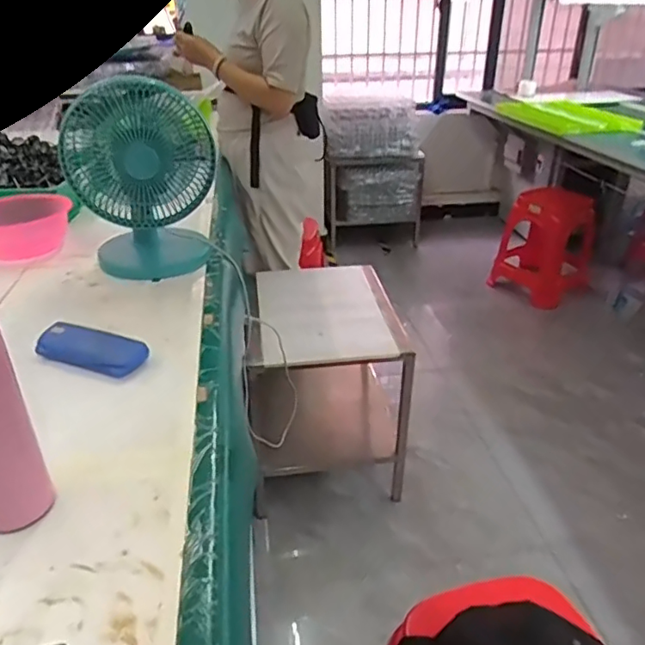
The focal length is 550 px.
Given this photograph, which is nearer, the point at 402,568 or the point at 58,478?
the point at 58,478

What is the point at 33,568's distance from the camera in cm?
47.0

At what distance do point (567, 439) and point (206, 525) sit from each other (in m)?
1.50

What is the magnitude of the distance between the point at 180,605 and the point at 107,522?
0.381ft

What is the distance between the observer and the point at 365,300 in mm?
1491

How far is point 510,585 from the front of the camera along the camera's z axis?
82.5 cm

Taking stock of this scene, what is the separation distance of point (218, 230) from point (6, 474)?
2.424ft

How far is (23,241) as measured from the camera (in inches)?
40.76

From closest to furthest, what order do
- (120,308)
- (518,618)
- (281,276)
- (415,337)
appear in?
(518,618), (120,308), (281,276), (415,337)

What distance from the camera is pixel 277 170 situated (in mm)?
1557

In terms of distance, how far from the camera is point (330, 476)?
1512 mm

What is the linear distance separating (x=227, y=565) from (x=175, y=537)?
0.05 meters

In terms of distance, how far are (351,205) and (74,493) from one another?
2407 mm

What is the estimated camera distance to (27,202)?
3.390 feet

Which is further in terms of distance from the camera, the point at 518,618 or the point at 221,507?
the point at 518,618

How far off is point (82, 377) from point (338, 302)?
2.870 ft

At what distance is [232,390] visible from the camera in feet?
2.43

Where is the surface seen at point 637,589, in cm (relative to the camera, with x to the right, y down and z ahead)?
(76.4, 64.7, 134.4)

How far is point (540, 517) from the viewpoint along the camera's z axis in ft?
4.79

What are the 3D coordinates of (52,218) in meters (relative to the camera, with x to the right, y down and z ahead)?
(-0.513, -0.198, 1.052)

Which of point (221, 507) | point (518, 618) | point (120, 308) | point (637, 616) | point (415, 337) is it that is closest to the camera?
point (221, 507)

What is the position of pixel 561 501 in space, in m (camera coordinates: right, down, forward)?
(0.646, 0.485, 1.501)

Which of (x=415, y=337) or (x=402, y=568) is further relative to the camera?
(x=415, y=337)
